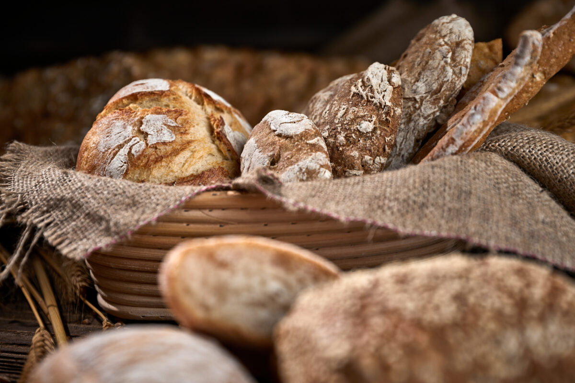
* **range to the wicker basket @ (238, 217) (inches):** 23.5
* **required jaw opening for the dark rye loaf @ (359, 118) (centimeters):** 10.3
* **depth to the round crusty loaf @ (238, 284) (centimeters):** 44.5
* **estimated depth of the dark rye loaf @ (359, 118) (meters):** 0.697
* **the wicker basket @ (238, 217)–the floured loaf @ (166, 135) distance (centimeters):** 17.8
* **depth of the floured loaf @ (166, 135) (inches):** 28.4
